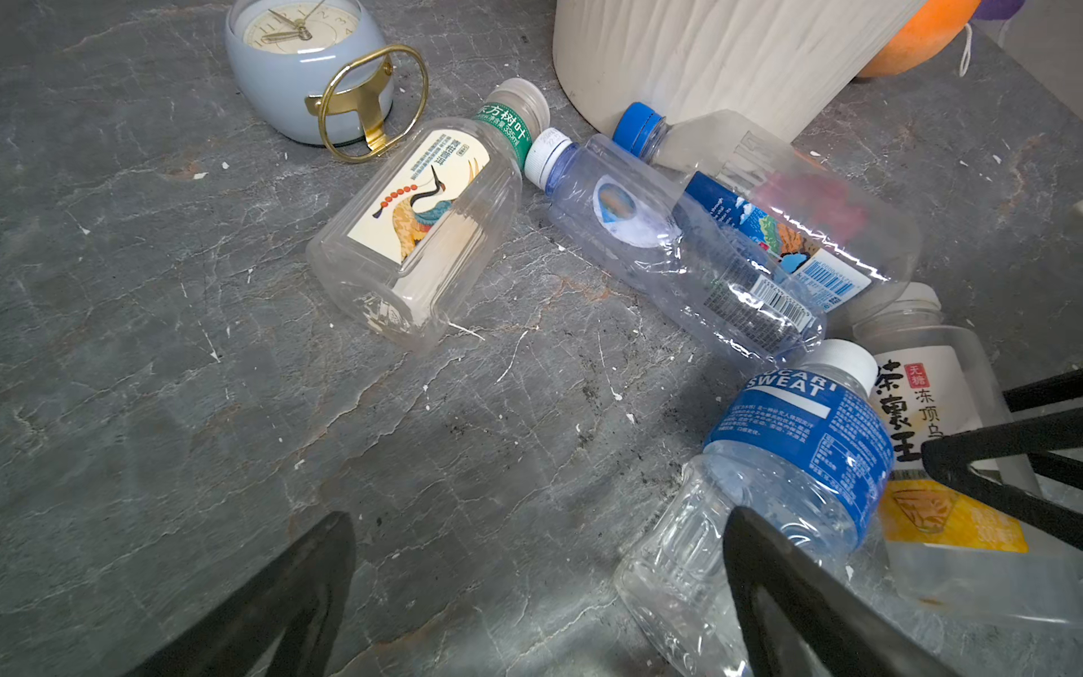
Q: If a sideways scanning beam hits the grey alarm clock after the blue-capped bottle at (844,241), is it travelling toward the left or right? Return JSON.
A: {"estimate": "left"}
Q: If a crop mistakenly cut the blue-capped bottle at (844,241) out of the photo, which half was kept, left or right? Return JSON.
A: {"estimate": "left"}
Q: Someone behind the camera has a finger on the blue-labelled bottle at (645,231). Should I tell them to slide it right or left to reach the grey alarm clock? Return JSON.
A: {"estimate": "left"}
